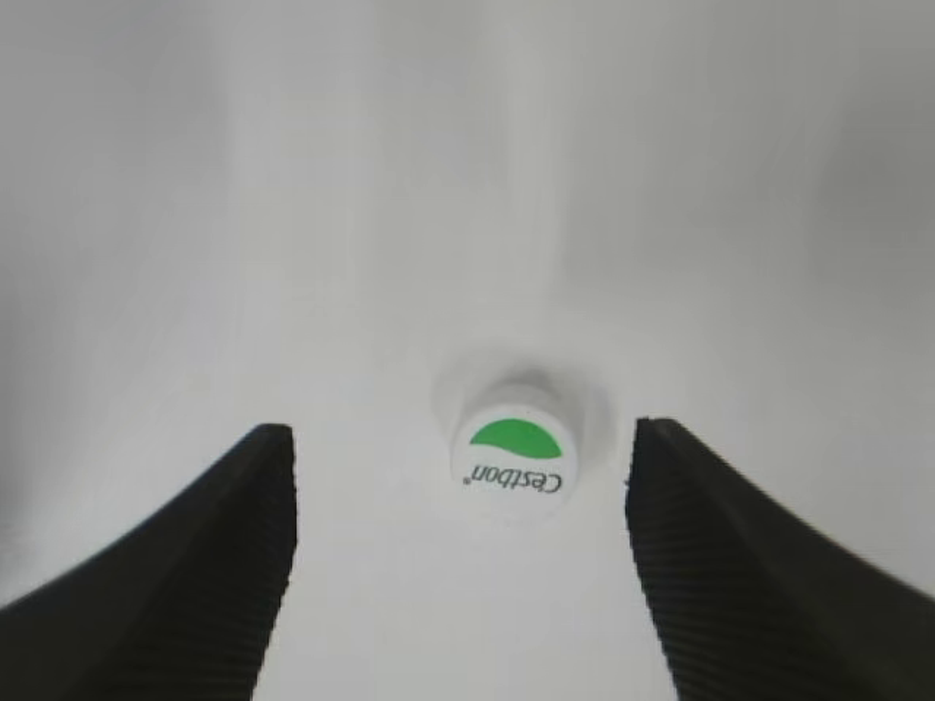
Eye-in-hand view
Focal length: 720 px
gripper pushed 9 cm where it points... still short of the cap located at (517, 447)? No
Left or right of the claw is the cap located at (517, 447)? Right
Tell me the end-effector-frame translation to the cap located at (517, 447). 1.3 cm to the right; 2.0 cm down; 3.7 cm forward
